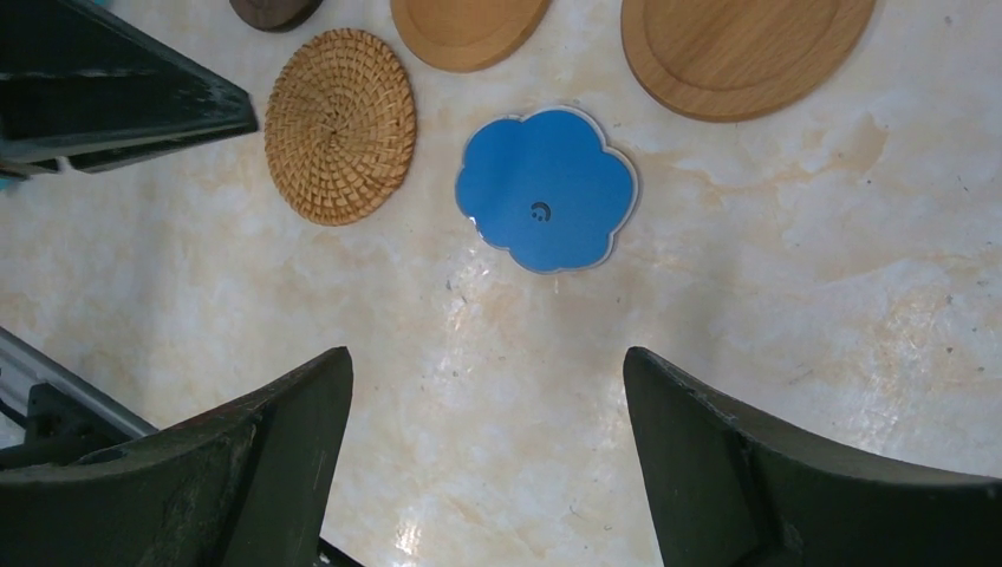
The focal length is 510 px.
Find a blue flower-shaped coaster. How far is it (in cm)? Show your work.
Location: (544, 183)
Endpoints: (511, 254), (582, 112)
Size in pixels = √((582 − 511)² + (254 − 112)²) = 159 px
Real size ≈ 7.2 cm
Depth = focal length × real size ÷ size in pixels = 510 × 7.2 ÷ 159 = 23.1 cm
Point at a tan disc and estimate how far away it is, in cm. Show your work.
Location: (728, 58)
Endpoints: (628, 60), (844, 60)
Size in pixels = 844 − 628 = 216 px
Real size ≈ 7.9 cm
Depth = focal length × real size ÷ size in pixels = 510 × 7.9 ÷ 216 = 18.7 cm
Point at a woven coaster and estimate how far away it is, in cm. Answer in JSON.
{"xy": [339, 118], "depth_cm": 28.1}
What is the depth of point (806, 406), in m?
0.198
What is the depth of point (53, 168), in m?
0.202
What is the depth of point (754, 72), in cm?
19.4
